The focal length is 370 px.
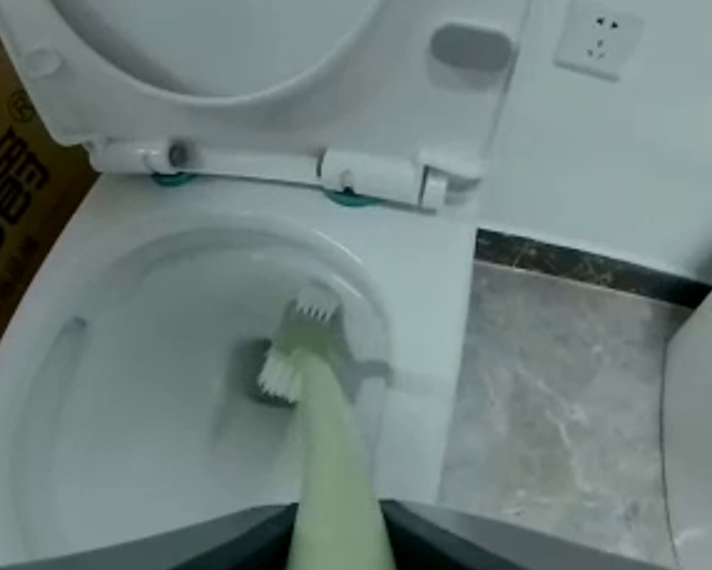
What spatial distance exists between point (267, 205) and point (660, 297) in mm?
823

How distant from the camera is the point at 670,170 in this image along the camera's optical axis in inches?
18.21

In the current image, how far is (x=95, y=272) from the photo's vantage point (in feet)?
0.982

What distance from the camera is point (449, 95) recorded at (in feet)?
0.667

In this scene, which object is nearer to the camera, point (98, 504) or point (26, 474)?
point (26, 474)

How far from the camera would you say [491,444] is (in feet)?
1.869

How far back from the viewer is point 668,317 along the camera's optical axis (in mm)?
684

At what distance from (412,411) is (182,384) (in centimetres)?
28.9

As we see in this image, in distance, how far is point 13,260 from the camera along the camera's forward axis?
0.331 meters

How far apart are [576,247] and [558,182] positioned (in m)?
0.164

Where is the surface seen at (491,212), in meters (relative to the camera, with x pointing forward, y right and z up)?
(0.642, 0.237, 0.129)

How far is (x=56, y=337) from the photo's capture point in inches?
10.61

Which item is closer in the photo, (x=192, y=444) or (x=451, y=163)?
(x=451, y=163)

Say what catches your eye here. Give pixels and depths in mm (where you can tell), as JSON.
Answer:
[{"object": "toilet brush", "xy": [307, 352]}, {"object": "toilet bowl", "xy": [16, 421], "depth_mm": 225}]

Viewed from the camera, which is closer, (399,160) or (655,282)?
(399,160)

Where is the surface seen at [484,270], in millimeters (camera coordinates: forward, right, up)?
(745, 259, 33)

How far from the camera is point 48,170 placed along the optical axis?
0.360 m

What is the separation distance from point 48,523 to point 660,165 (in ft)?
2.720
